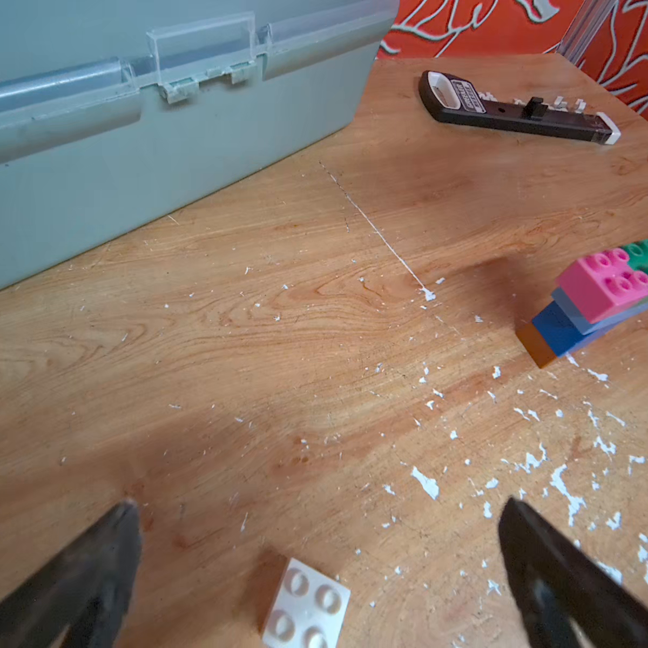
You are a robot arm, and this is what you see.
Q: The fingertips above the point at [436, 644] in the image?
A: Yes.
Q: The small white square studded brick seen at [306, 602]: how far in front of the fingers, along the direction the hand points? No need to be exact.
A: About 3 centimetres.
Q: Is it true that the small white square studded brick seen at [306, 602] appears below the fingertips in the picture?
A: Yes.
